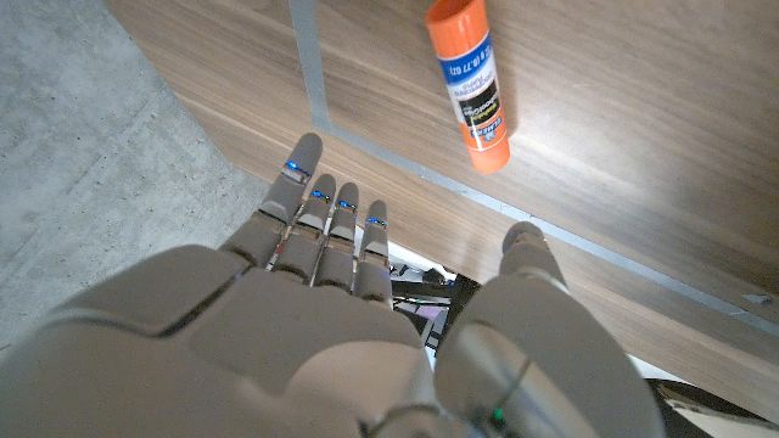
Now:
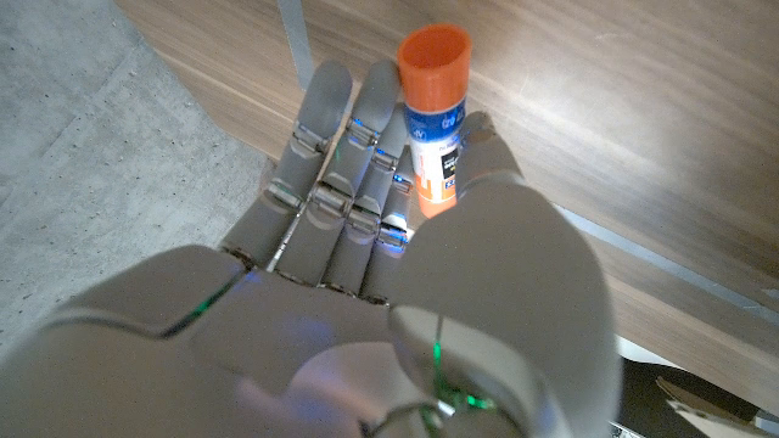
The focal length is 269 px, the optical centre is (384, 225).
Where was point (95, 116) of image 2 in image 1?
[118, 154]
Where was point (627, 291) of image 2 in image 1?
[623, 304]
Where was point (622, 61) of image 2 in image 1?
[596, 104]
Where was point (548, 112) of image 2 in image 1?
[537, 144]
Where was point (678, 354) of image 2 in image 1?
[679, 366]
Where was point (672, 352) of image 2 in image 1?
[673, 364]
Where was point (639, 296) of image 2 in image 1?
[635, 308]
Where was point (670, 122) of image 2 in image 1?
[640, 151]
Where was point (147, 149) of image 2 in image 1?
[162, 183]
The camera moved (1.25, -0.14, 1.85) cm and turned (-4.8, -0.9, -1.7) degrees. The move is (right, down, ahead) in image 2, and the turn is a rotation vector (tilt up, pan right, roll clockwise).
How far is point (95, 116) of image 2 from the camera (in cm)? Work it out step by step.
In image 1: (118, 154)
Lens distortion: small, but non-square pixels can throw off triangulation
Estimated depth ~ 30.7 cm
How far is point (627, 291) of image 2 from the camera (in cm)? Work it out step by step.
In image 1: (623, 304)
Lens distortion: small
With the camera's turn undone = (623, 304) rotated by (4.8, 0.9, 1.7) degrees = (623, 288)
Parallax in x = 623 - 627 = -4 px, too small to triangulate
Estimated depth ~ 32.1 cm
